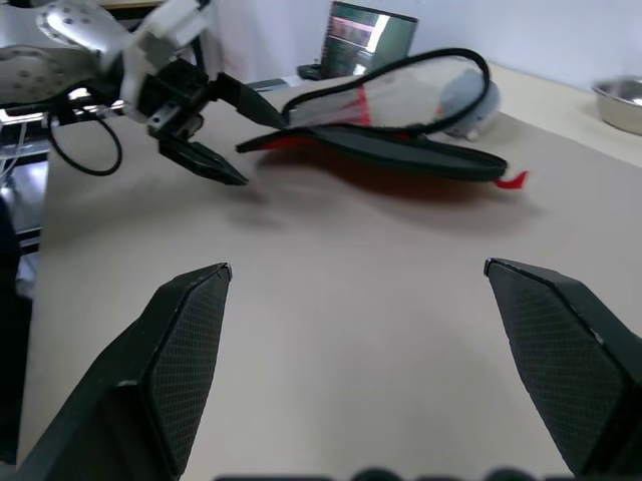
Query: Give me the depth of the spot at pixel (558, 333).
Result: Approximately 7.3 centimeters.
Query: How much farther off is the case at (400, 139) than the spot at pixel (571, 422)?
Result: Approximately 32.1 centimeters.
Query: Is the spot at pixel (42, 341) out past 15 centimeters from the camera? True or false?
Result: True.
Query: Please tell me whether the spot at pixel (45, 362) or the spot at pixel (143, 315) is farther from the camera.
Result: The spot at pixel (45, 362).
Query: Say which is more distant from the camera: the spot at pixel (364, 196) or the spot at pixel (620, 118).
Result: The spot at pixel (620, 118).
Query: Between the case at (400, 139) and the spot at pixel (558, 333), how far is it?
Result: Approximately 34.0 centimeters.
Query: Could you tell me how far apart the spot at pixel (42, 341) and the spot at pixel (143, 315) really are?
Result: Approximately 23.9 centimeters.
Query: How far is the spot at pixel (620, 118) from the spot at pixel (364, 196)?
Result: Approximately 38.8 centimeters.
